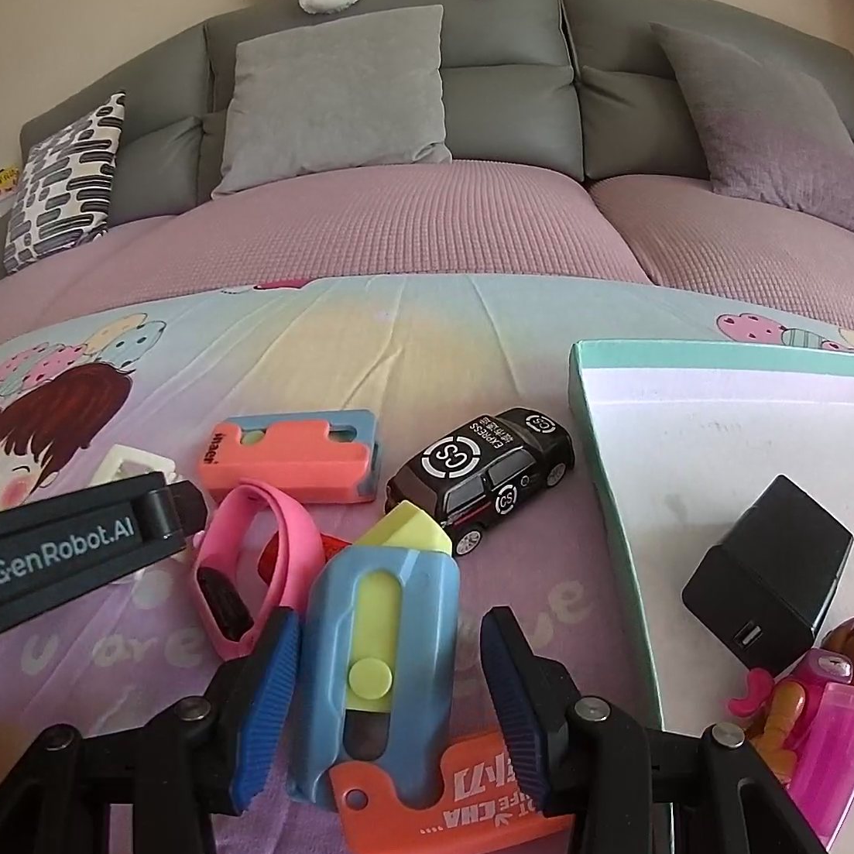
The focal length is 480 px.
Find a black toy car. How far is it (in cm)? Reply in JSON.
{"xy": [483, 467], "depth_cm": 14.6}
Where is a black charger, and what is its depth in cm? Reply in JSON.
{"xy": [766, 575], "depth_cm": 9.5}
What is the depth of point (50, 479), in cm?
21.4
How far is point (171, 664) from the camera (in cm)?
14.3
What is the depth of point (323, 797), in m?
0.096
